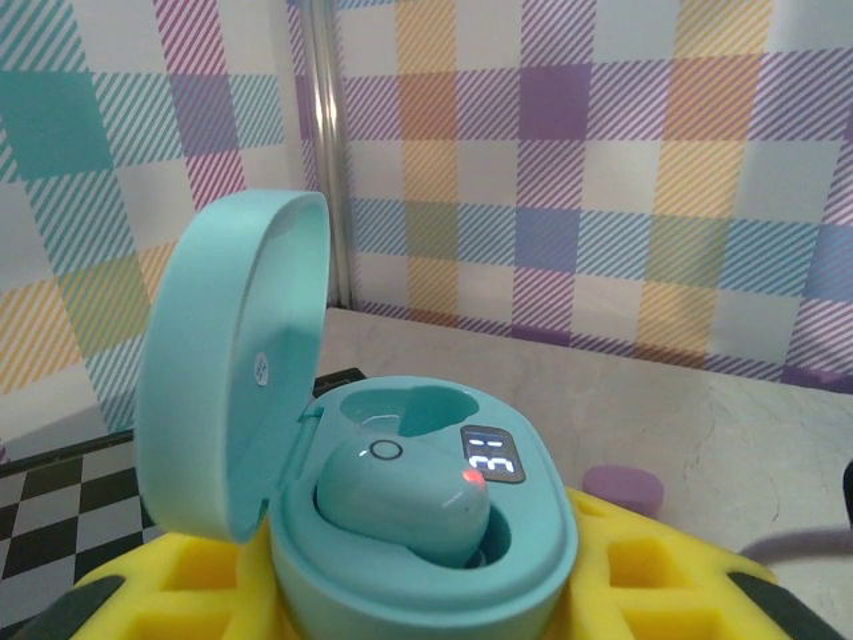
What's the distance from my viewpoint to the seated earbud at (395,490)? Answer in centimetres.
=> 6.2 cm
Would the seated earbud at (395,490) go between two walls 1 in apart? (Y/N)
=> Y
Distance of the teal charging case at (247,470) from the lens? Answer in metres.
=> 0.071 m
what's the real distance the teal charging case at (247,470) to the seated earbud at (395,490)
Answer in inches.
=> 0.9 in
